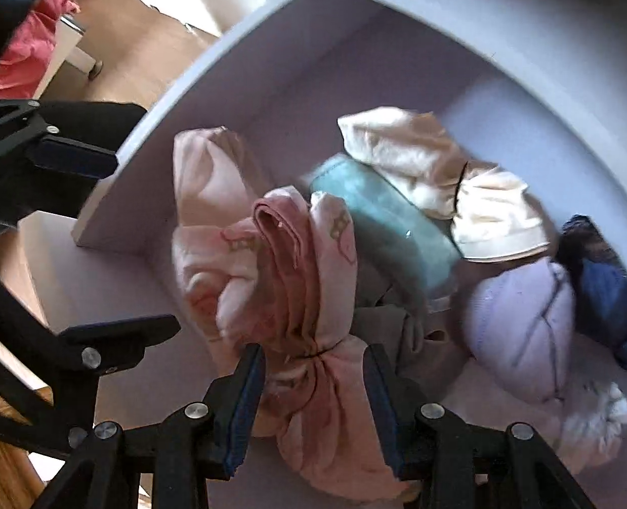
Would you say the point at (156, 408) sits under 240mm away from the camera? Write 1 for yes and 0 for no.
1

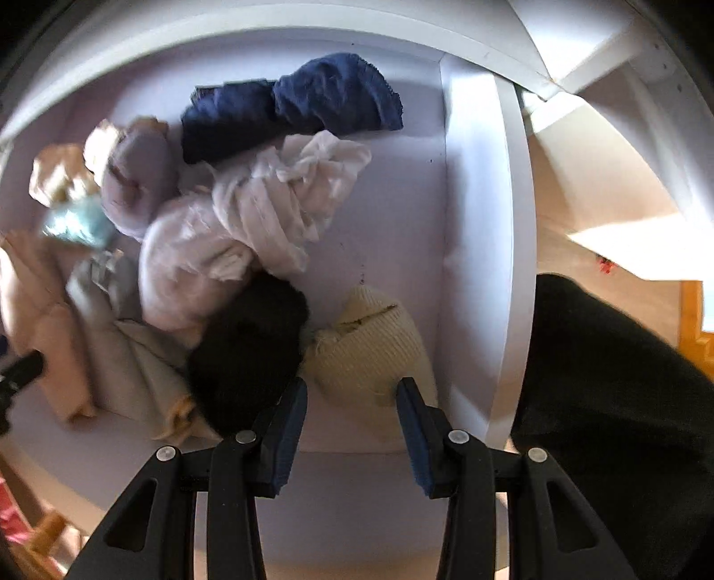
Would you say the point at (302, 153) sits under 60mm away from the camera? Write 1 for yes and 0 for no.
0

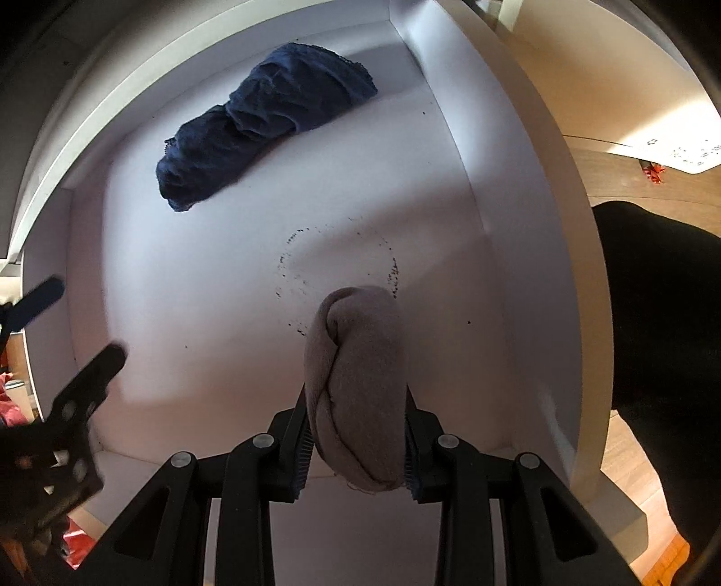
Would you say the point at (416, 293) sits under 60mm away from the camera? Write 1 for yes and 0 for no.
0

